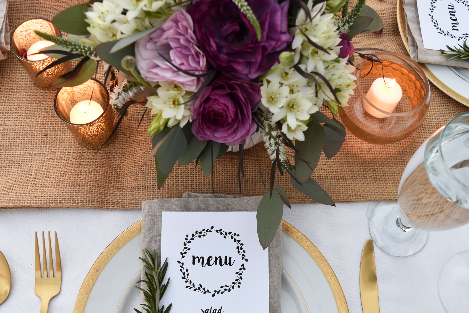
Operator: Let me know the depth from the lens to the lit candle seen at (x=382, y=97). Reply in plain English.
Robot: The depth at the lit candle seen at (x=382, y=97) is 48.8 cm.
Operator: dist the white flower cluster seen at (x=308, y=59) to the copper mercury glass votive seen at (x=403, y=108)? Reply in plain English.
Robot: Measured in 3D, the distance from the white flower cluster seen at (x=308, y=59) to the copper mercury glass votive seen at (x=403, y=108) is 23.0 cm.
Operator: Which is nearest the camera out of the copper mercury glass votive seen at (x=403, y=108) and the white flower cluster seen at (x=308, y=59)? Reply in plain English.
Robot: From the camera's viewpoint, the closer of the copper mercury glass votive seen at (x=403, y=108) and the white flower cluster seen at (x=308, y=59) is the white flower cluster.
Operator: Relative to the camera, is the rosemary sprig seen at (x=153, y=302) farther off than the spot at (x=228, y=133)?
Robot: yes
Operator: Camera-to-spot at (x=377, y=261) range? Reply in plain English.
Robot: The distance from the camera to the spot at (x=377, y=261) is 47.8 cm.
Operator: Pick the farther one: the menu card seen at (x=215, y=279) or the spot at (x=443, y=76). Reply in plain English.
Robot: Of the menu card seen at (x=215, y=279) and the spot at (x=443, y=76), the more distant from the viewpoint is the spot at (x=443, y=76).
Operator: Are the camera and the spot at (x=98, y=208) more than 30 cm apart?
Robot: yes
